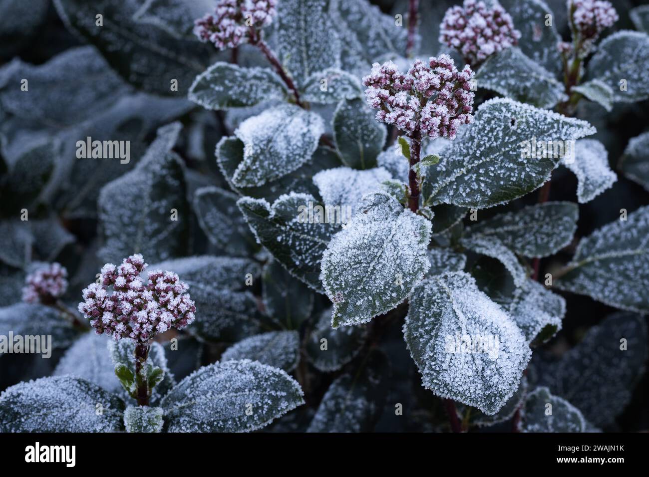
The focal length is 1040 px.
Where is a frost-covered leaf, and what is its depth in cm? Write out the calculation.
Location: (499, 155)
Edge pixels: (427, 195), (585, 121)
Size in pixels = √((585 - 427)² + (195 - 121)²) = 174 px
True size ≈ 7.1 cm
Depth = focal length × true size / size in pixels = 1040 × 7.1 / 174 = 42.4 cm
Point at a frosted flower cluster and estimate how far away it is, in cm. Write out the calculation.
Location: (137, 302)
Edge pixels: (80, 303), (195, 307)
Size in pixels = √((195 - 80)² + (307 - 303)²) = 115 px
True size ≈ 4.6 cm
Depth = focal length × true size / size in pixels = 1040 × 4.6 / 115 = 41.6 cm
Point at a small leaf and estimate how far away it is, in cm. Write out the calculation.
Location: (230, 398)
Edge pixels: (162, 407), (299, 386)
Size in pixels = √((299 - 162)² + (407 - 386)²) = 139 px
True size ≈ 5.8 cm
Depth = focal length × true size / size in pixels = 1040 × 5.8 / 139 = 43.4 cm
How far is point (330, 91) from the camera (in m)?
0.479
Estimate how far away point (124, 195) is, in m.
0.556
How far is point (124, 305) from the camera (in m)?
0.403
